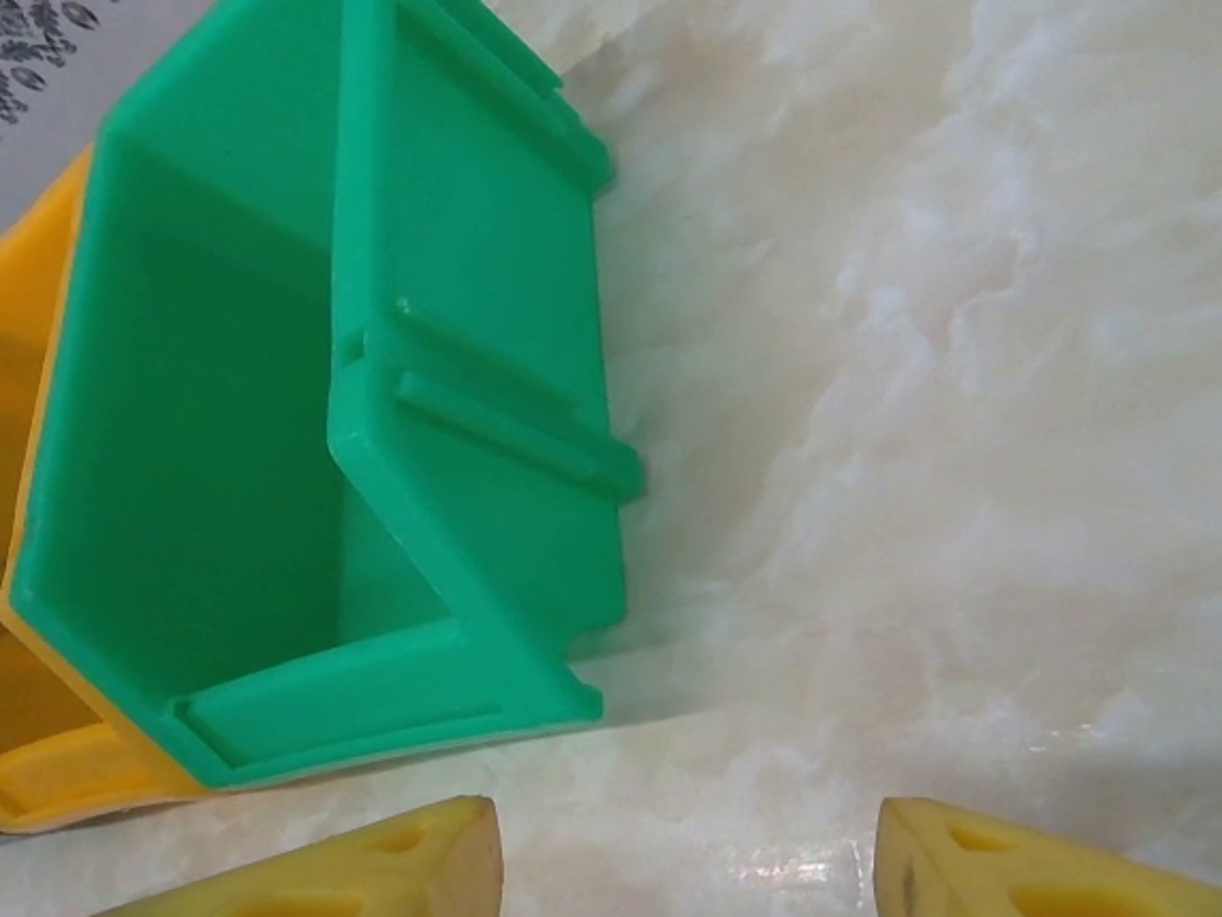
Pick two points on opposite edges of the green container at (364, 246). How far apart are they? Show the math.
Real size ≈ 13.1 cm
Edge pixels: (50, 393), (603, 393)
Size in the image = 603 − 50 = 553 px
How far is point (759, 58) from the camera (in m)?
0.207
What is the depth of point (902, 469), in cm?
16.1
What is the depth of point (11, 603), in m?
0.182
